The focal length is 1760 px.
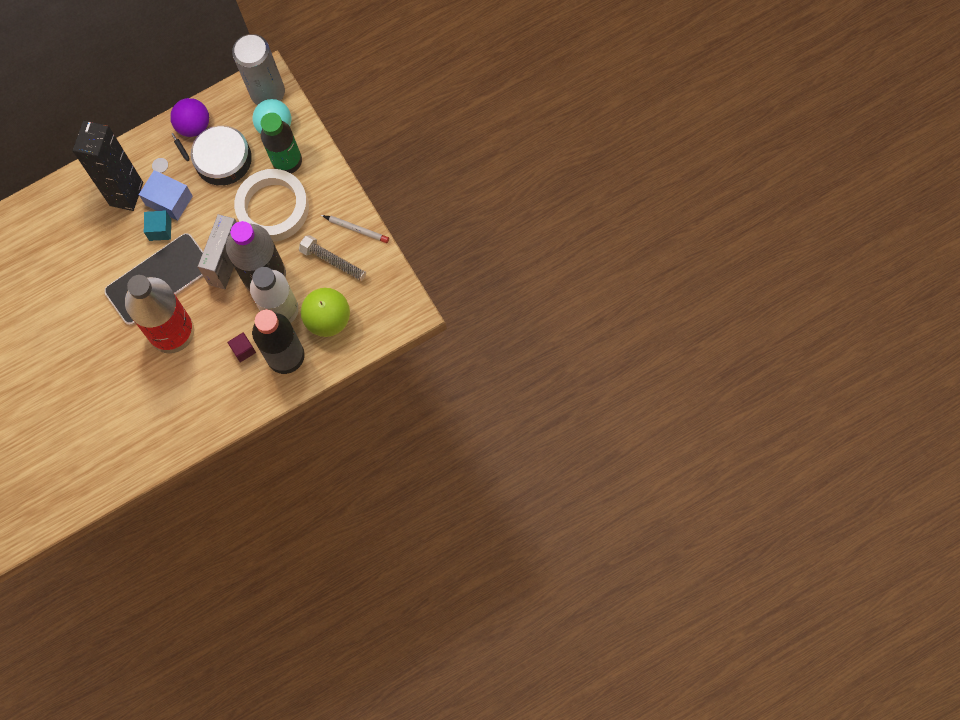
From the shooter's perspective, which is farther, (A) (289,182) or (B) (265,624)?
(B) (265,624)

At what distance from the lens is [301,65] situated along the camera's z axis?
11.210 ft

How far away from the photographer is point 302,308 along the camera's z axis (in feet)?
8.04

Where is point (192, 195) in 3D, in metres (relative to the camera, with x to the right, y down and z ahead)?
(-0.421, -0.241, 2.572)

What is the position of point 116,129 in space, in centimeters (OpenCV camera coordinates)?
(-64.7, -41.0, 312.3)

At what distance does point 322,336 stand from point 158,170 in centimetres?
37.5

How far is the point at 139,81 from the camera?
303.3cm

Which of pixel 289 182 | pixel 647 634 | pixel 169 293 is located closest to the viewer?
pixel 169 293

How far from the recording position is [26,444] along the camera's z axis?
97.23 inches

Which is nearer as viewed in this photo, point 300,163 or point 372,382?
point 300,163

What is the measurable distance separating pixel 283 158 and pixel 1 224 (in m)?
0.43

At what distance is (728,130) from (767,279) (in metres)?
0.31

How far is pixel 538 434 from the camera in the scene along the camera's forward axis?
313.9 centimetres

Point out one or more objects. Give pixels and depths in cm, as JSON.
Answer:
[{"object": "bottle", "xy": [277, 342], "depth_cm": 237.1}]

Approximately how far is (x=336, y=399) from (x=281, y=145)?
2.606 ft

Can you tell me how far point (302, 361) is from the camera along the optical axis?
2475 mm

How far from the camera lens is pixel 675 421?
3128 millimetres

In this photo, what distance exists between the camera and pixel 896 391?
3115 mm
